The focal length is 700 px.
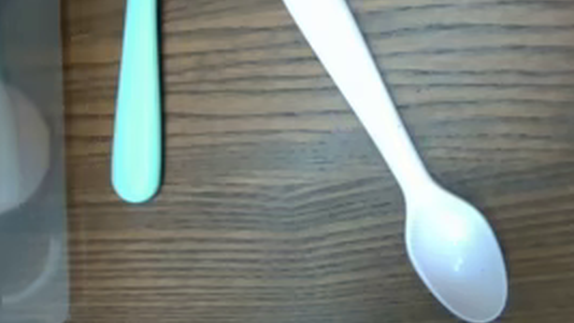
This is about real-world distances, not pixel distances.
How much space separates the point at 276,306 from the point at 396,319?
50 millimetres

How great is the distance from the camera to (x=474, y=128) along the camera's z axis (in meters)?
0.275

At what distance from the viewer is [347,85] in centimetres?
27.8

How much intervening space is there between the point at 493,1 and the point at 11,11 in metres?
0.203

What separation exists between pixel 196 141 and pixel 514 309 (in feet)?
0.480

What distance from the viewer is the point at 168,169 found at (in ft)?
0.986

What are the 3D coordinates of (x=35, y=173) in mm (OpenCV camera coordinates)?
(-105, 5, 292)

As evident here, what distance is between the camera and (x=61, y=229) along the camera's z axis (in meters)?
0.308

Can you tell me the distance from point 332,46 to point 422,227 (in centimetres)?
8.0

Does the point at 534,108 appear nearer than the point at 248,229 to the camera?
Yes

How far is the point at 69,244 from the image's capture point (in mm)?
310

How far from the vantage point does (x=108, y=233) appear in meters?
0.306

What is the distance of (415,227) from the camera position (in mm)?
271

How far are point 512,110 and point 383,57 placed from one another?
5.5 cm

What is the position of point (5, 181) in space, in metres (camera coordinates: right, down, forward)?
(-0.104, 0.008, 0.259)

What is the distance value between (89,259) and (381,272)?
0.422ft

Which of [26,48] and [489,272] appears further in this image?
[26,48]

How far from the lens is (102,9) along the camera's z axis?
0.305 metres

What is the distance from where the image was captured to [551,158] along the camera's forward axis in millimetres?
269

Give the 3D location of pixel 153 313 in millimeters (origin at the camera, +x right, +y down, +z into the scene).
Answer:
(-58, 66, 303)

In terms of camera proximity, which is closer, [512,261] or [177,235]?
[512,261]
